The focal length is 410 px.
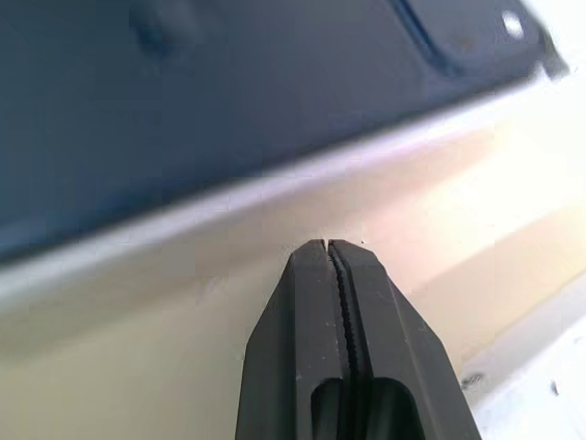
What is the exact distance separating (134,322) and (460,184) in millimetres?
102

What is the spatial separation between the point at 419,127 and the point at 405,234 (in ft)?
0.100

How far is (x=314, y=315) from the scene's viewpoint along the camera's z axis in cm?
6.7

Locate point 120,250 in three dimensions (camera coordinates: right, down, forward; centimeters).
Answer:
(-3.7, 0.6, 8.8)

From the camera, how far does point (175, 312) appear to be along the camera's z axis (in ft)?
0.297

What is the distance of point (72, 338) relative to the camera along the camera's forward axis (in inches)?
3.37

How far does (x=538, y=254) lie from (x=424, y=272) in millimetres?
48

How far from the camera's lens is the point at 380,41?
101 mm

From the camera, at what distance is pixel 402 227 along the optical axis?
119 millimetres

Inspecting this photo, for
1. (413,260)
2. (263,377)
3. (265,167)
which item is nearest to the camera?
(263,377)

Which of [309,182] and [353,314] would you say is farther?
[309,182]

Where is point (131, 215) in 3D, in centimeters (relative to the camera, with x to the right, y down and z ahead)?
(-3.1, -0.1, 7.8)

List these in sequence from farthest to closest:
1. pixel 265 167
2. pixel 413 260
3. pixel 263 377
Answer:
pixel 413 260, pixel 265 167, pixel 263 377

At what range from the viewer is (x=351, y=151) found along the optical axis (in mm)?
99

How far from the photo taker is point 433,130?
11.5cm

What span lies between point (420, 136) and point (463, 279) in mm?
44

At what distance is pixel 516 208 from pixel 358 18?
0.272 ft

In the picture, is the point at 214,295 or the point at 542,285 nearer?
the point at 214,295

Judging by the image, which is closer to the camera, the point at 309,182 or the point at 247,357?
the point at 247,357

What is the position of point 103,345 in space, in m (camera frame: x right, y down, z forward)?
(-0.041, 0.027, 0.087)

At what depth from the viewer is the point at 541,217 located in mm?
140

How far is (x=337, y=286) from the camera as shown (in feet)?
0.249

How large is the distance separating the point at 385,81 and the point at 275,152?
1.38 inches
